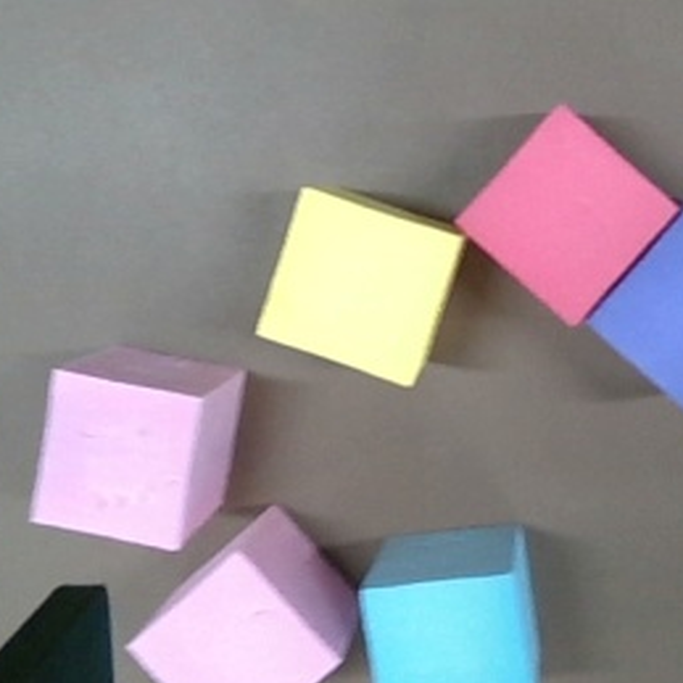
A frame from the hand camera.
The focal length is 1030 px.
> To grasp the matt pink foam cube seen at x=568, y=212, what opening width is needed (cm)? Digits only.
6.0
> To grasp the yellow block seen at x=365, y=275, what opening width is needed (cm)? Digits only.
6.4
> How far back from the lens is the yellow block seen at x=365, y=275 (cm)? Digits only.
38.7
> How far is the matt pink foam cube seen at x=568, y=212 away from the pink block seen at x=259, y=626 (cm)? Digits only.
20.2
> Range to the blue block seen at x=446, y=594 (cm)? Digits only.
39.5
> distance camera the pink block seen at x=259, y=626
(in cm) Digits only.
40.1
